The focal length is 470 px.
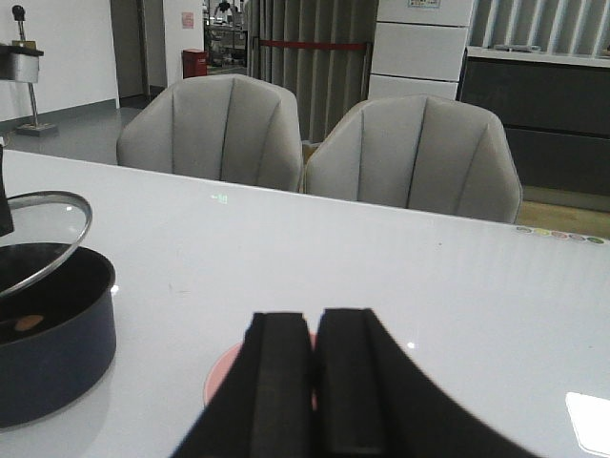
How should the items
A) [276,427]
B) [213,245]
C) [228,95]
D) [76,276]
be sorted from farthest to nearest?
[228,95]
[213,245]
[76,276]
[276,427]

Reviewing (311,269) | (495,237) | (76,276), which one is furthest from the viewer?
(495,237)

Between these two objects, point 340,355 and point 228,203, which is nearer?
point 340,355

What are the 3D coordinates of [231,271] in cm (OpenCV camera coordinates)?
(-10.5, 7.2, 63.4)

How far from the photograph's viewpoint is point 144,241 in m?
0.699

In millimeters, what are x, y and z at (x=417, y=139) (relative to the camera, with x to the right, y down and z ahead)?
(270, -194, 1154)

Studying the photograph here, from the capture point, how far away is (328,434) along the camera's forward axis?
81mm

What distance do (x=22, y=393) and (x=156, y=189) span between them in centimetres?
57.4

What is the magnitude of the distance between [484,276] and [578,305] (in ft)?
0.386

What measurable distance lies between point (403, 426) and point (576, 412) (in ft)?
1.502

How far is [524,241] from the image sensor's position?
2.539ft

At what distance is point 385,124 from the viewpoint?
3.775ft

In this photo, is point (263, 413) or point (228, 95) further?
point (228, 95)

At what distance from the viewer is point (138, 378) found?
1.456ft

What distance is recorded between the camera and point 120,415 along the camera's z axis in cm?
40.2

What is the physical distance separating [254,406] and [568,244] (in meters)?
0.818

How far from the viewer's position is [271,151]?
3.819ft

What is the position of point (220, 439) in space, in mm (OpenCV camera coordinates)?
(-14, 34, 74)

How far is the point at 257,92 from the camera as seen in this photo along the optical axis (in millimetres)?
1224

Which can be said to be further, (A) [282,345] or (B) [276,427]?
(A) [282,345]

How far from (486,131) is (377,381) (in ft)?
3.547

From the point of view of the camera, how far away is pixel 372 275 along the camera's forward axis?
649 millimetres

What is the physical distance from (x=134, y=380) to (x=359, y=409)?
0.412 meters
